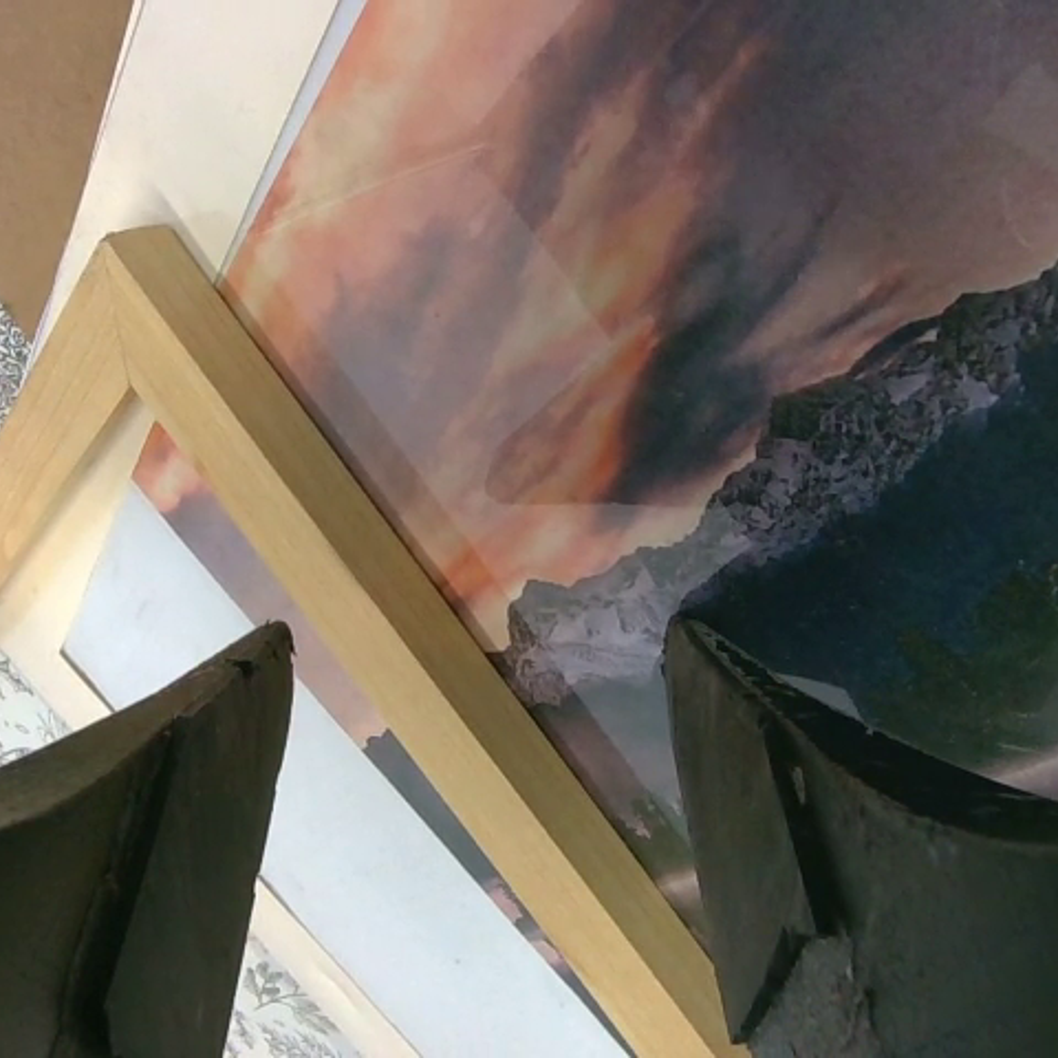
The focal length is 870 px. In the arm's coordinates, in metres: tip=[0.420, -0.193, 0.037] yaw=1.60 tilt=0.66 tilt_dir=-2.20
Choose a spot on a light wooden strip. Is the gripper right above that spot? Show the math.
Light wooden strip: at (199, 369)
Where the gripper would land: (535, 591)
Gap right in the picture ≈ -0.063 m
Gap up in the picture ≈ 0.039 m
Picture right, in the arm's axes = (cos(yaw), sin(yaw)) = (cos(1.60), sin(1.60)) = (-0.029, 1.000)
Picture up, in the arm's axes = (-sin(yaw), cos(yaw)) = (-1.000, -0.029)
Move = gap right × picture right + gap up × picture up = -0.063 × (-0.029, 1.000) + 0.039 × (-1.000, -0.029) = (-0.037, -0.064) m
New position = tip + move = (0.420, -0.193) + (-0.037, -0.064) = (0.383, -0.257) m
Distance to move = √((-0.037)² + (-0.064)²) = 0.074 m
Lined up (within 0.02 m)? 0.074 ≥ 0.02, so no
